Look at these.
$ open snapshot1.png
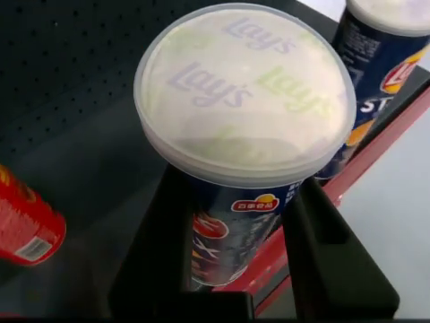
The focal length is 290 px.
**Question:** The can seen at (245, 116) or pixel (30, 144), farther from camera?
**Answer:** pixel (30, 144)

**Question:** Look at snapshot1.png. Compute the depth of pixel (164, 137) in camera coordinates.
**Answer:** approx. 7.9 centimetres

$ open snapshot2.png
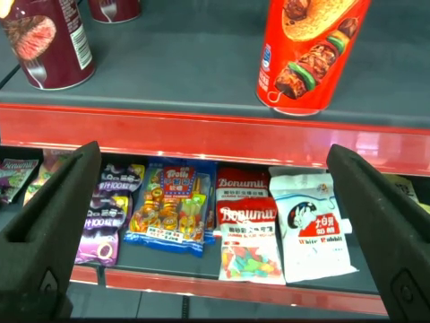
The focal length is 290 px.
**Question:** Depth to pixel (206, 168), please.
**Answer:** approx. 68.6 centimetres

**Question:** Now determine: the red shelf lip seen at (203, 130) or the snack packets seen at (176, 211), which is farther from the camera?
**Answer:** the snack packets

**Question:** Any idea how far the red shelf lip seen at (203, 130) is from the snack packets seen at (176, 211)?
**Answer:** approx. 38.3 centimetres

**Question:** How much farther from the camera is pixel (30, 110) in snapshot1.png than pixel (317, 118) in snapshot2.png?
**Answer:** 12.3 centimetres

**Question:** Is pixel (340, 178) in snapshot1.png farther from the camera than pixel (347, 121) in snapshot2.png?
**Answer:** yes

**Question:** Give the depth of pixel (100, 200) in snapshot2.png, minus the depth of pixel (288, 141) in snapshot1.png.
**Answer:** 56.0 centimetres

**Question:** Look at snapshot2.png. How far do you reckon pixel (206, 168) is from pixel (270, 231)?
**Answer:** approx. 20.1 centimetres

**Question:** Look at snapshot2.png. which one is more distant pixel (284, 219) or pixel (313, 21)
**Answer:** pixel (284, 219)

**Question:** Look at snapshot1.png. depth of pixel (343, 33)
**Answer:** approx. 23.0 centimetres

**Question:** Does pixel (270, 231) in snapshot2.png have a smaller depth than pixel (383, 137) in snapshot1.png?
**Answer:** no

